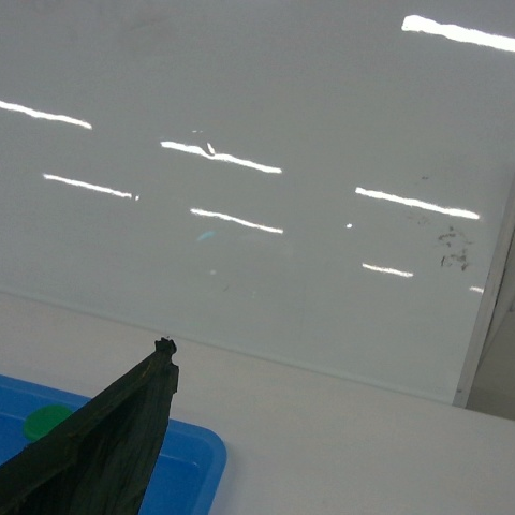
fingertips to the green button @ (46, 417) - 37 cm
